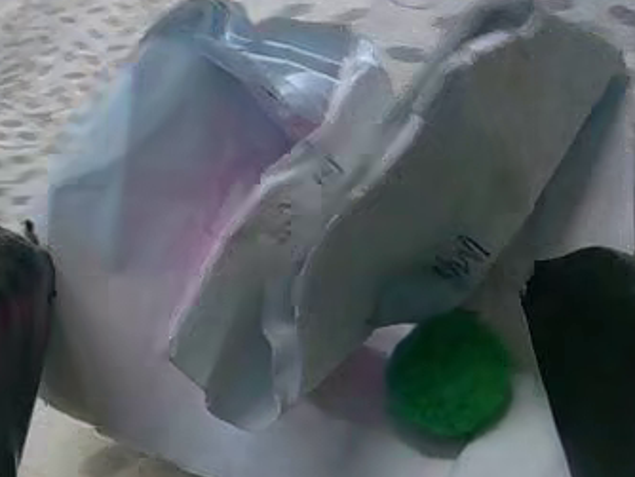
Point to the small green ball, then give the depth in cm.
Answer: column 447, row 377, 10 centimetres
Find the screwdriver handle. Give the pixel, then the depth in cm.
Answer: Screwdriver handle not visible
